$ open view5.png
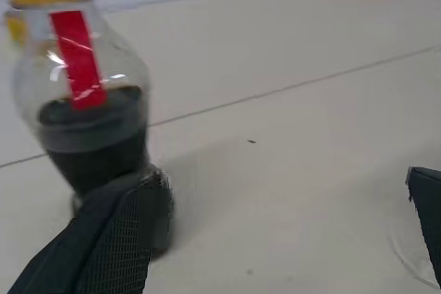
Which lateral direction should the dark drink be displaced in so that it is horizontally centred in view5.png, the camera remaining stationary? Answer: Right.
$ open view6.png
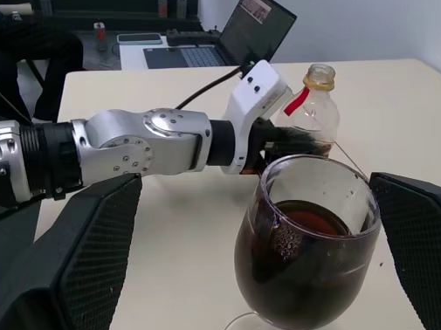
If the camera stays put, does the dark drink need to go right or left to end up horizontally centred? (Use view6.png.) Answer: Left.
